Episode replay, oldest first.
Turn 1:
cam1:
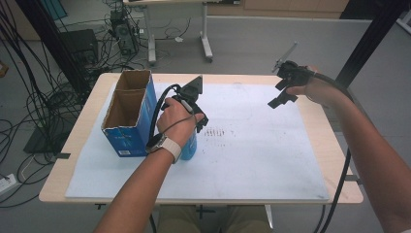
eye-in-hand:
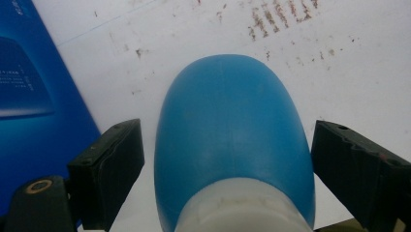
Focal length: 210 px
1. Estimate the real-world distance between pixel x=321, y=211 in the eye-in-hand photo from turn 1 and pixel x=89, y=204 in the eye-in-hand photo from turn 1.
25.3 centimetres.
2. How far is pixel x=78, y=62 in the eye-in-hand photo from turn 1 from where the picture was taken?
22.2 centimetres.
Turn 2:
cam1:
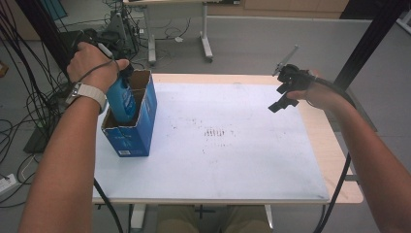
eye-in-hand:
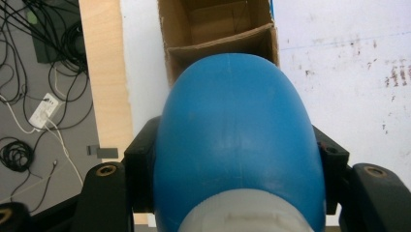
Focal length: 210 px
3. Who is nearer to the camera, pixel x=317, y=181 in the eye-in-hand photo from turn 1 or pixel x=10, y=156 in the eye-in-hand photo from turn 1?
Pixel x=10, y=156 in the eye-in-hand photo from turn 1.
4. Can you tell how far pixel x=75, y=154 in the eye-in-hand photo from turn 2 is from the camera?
110.5 centimetres.
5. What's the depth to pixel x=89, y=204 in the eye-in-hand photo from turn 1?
6.6 centimetres.
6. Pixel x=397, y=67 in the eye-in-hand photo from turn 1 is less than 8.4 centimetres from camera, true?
No.
